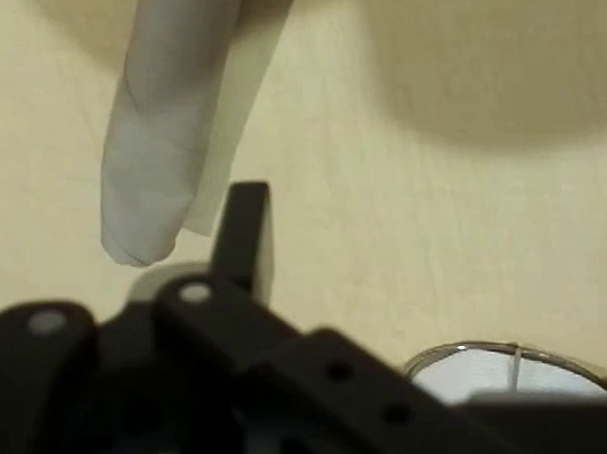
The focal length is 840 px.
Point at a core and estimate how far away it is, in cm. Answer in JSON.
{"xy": [169, 72], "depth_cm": 38.1}
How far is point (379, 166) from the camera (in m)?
0.444
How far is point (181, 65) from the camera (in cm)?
37.7
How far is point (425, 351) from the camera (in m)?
0.551
